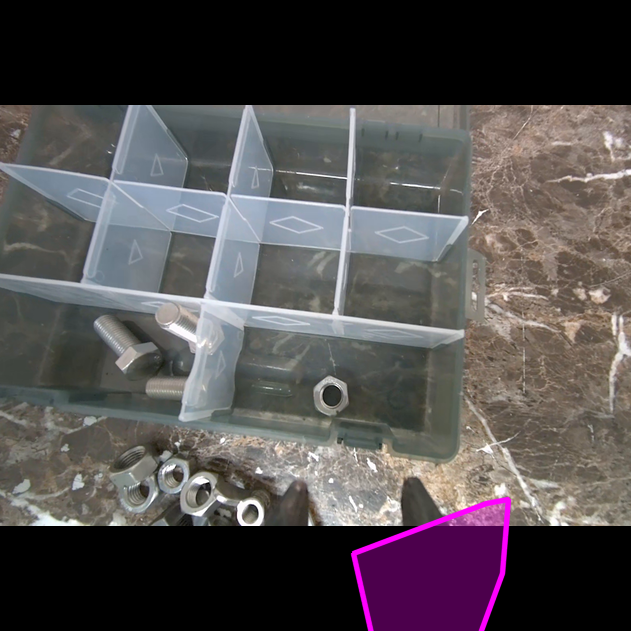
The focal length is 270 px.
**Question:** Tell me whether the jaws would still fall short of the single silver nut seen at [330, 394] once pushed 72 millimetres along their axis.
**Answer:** yes

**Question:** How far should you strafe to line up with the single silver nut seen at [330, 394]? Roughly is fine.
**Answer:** left 16 millimetres

